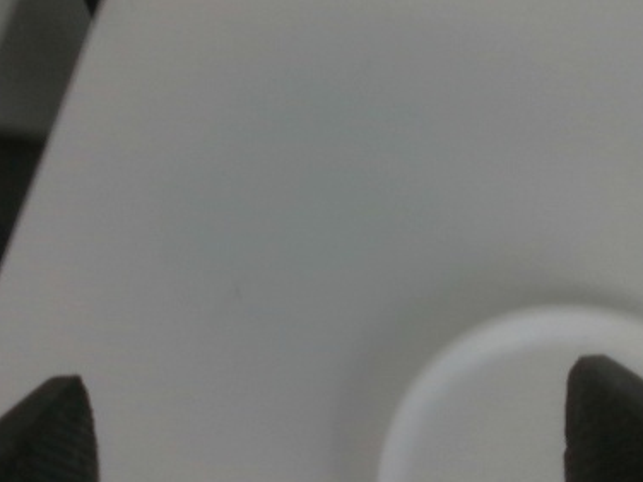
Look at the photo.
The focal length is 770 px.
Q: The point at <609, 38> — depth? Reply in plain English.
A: The point at <609, 38> is at a depth of 17.9in.
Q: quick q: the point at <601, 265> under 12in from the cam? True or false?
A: False
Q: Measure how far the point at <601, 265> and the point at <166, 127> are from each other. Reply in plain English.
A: The straight-line distance between the point at <601, 265> and the point at <166, 127> is 9.7in.
